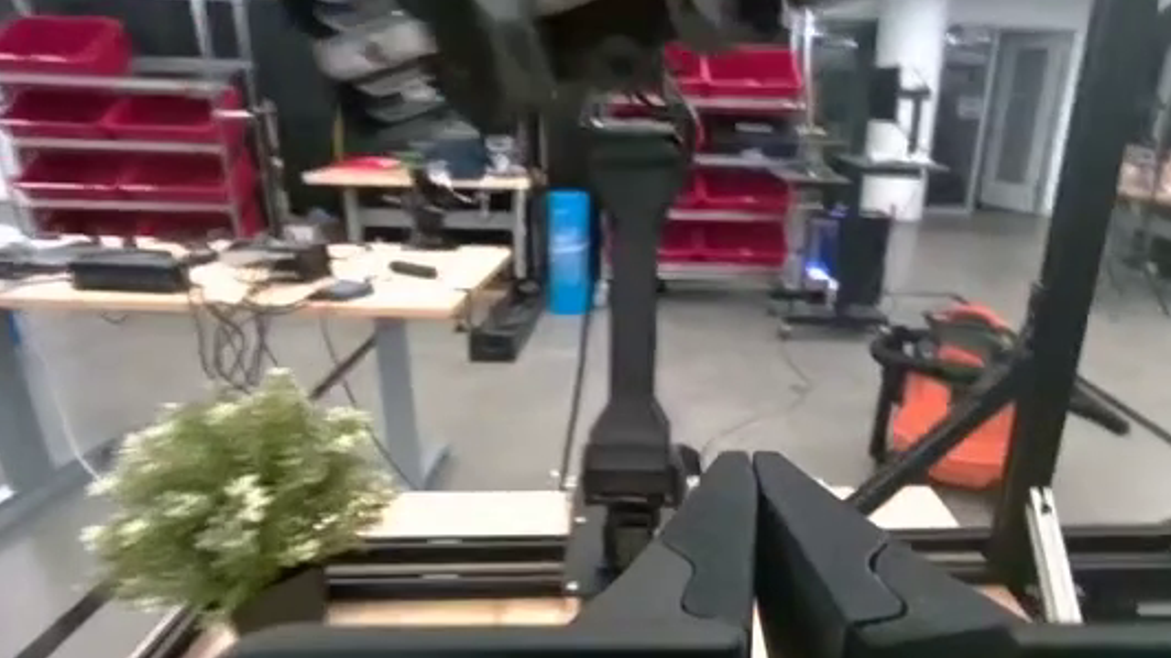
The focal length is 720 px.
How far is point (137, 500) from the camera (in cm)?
48.3
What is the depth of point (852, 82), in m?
4.231
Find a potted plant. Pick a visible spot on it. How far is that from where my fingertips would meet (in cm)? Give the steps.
Where the fingertips would meet: at (754, 489), depth ≈ 11.0 cm
Potted plant: at (249, 487), depth ≈ 48.8 cm
Ahead = object depth − fingertip depth = 48.8 − 11.0 = 37.8 cm
Right of the fingertips ≈ -31.3 cm
Down from the fingertips ≈ 6.5 cm
Total distance = √(ahead² + right² + down²) = √(37.8² + (-31.3)² + 6.5²) = 49.5 cm
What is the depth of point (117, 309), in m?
1.763
